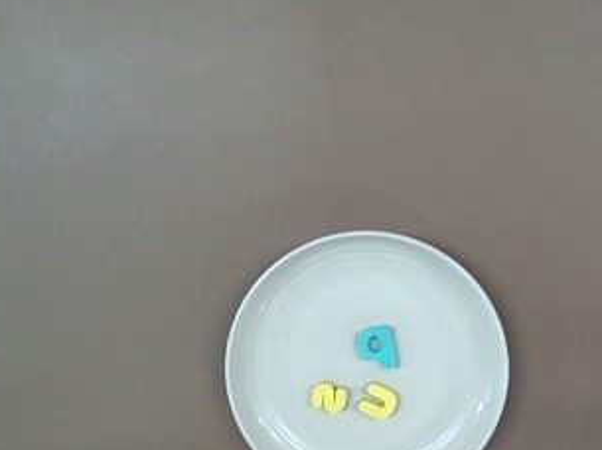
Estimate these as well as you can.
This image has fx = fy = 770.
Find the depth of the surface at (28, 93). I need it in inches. 22.7 inches
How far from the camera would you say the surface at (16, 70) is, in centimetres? 57.7 centimetres
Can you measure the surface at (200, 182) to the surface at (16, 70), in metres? 0.150 metres
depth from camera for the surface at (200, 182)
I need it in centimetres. 56.2 centimetres
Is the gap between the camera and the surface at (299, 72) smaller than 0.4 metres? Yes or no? No
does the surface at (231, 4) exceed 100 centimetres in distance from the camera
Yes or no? No
